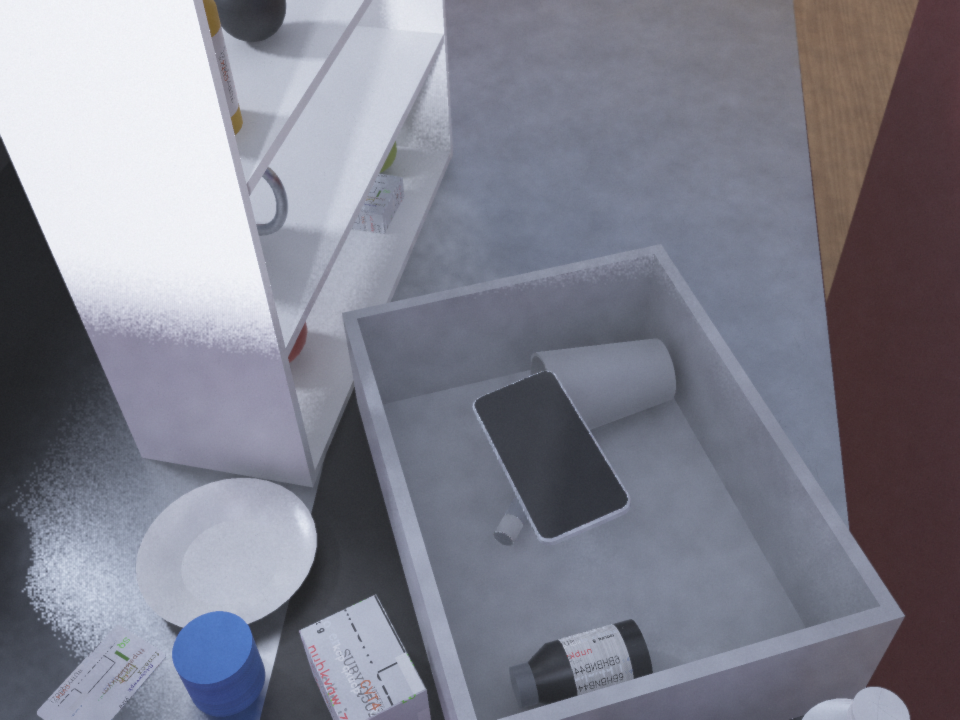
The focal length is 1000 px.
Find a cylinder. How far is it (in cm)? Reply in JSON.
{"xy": [219, 663], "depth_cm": 72.0}
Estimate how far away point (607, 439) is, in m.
0.92
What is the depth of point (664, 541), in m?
0.84
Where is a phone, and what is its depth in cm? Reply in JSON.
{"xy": [550, 458], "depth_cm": 79.4}
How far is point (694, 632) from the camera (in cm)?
78.0
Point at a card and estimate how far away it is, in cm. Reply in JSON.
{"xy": [104, 679], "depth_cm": 77.0}
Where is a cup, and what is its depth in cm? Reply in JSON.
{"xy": [611, 377], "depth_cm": 87.3}
